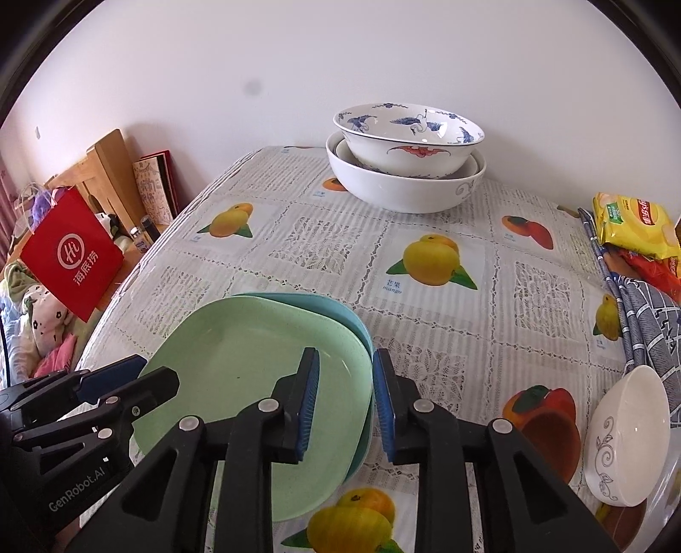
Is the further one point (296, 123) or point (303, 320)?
point (296, 123)

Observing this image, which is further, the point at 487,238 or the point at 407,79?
the point at 407,79

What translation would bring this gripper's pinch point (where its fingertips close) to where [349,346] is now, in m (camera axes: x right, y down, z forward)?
(0.001, 0.002, 0.045)

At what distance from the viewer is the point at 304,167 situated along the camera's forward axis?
0.380 m

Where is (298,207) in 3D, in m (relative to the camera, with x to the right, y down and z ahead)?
(-0.059, -0.103, 0.312)

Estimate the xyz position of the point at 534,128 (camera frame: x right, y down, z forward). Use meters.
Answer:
(0.297, -0.255, 0.272)

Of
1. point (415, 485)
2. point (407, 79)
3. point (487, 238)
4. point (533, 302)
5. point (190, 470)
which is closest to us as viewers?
point (190, 470)

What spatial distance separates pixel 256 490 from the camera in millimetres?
45

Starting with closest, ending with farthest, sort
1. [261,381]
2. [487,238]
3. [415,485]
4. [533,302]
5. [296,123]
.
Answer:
[415,485]
[261,381]
[533,302]
[487,238]
[296,123]

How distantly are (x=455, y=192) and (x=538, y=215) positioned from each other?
19.2 centimetres

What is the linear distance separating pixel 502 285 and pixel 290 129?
0.432 meters

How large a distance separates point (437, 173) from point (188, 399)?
0.311 m

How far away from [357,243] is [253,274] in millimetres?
110

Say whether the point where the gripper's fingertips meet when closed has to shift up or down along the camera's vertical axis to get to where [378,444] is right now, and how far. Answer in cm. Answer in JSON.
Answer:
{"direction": "down", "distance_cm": 7.1}

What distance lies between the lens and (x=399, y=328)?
211mm

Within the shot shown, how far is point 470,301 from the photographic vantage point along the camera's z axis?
0.223 meters

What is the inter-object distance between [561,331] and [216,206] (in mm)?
452

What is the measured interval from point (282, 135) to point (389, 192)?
31.4cm

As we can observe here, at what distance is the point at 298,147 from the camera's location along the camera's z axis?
42.6 cm

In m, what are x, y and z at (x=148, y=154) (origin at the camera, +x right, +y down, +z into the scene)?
(-0.567, -0.390, 0.517)

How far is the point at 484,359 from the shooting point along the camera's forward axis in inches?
7.43

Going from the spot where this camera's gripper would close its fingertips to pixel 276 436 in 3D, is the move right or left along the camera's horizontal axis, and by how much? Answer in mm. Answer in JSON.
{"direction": "left", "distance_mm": 22}

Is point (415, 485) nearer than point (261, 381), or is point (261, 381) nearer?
point (415, 485)

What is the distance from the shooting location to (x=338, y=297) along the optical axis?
23.1 cm

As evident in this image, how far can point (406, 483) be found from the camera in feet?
0.456

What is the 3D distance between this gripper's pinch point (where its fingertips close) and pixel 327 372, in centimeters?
5.6

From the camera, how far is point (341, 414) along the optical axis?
160 mm
